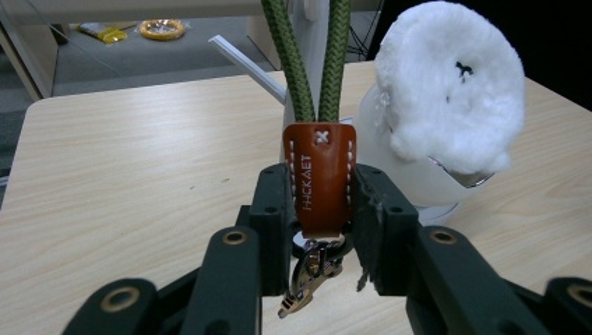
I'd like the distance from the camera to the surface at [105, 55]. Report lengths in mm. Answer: 1870 mm
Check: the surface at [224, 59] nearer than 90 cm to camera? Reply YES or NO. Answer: NO
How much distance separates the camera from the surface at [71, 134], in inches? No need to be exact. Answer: 13 in
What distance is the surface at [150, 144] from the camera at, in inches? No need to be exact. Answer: 13 in
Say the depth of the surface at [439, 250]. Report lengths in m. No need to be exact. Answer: 0.06 m
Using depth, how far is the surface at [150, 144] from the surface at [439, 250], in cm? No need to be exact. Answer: 33 cm
